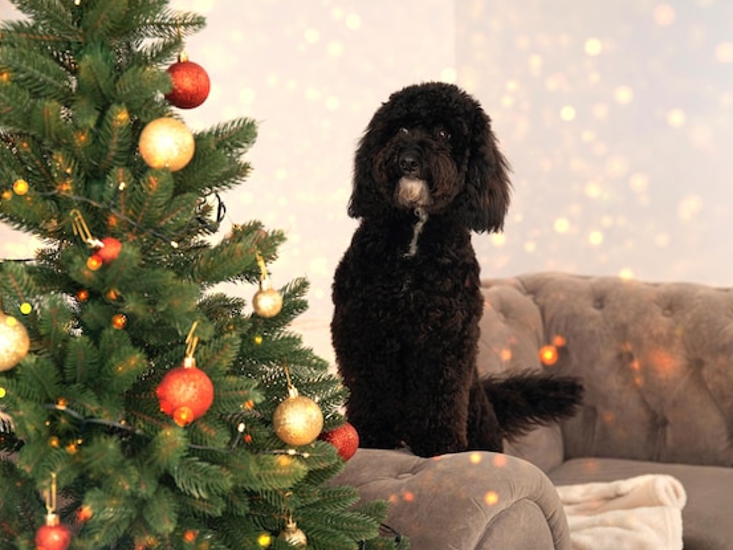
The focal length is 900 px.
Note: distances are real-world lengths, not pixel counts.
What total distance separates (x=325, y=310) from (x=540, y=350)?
83 centimetres

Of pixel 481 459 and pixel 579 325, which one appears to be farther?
pixel 579 325

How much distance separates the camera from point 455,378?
6.10ft

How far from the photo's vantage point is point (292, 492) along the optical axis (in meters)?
1.29

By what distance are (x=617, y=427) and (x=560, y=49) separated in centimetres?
201

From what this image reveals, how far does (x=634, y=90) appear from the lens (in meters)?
3.93

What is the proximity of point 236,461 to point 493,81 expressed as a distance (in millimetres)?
3375

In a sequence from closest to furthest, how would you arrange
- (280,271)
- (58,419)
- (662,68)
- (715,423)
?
1. (58,419)
2. (715,423)
3. (280,271)
4. (662,68)

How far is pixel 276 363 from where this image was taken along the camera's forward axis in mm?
1329

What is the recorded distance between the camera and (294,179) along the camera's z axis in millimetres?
3227

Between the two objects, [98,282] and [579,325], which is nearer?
[98,282]

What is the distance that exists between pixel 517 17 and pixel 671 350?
2078 mm

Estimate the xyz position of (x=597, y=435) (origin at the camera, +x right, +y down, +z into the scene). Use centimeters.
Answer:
(72, 50, 279)

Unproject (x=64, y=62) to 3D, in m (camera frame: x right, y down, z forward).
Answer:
(-0.42, -0.29, 1.25)

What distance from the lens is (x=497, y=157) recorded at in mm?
1940

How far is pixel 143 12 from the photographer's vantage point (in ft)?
4.07

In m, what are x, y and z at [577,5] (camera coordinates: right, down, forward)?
(0.95, -1.21, 4.04)

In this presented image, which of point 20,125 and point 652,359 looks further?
point 652,359

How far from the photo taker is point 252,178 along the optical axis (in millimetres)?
3068

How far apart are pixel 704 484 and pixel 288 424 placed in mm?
1632

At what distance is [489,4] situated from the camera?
4.23 metres

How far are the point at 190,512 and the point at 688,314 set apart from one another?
76.5 inches

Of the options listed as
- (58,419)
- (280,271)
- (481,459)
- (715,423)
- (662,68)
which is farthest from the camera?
(662,68)
